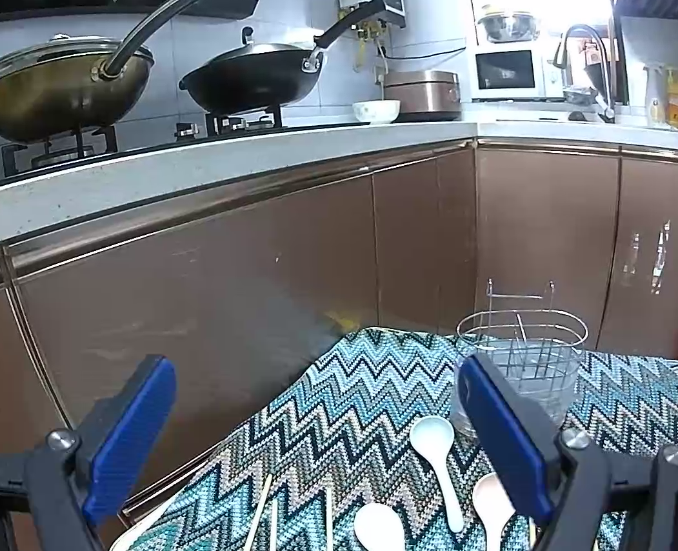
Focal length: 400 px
The spot at (645, 149): less than 2 meters from camera?
=> yes
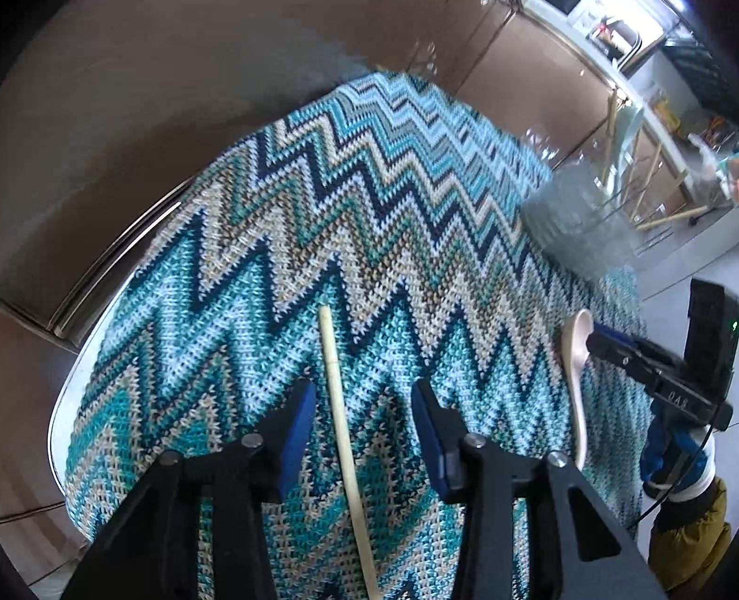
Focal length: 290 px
The spot at (329, 161): less than 0.4 meters from camera?
=> yes
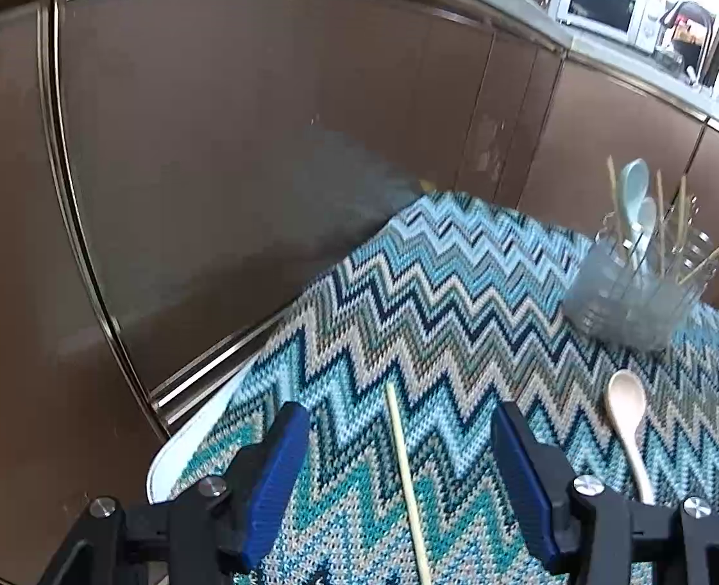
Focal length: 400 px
The spot at (387, 178): less than 0.6 meters from camera?
=> yes
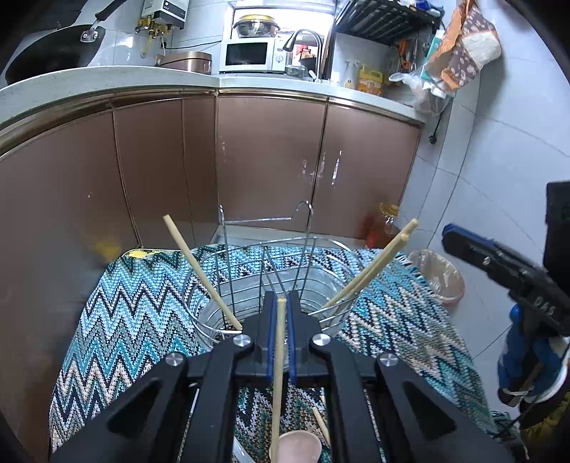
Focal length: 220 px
The spot at (232, 173): less than 2 meters from camera?
=> yes
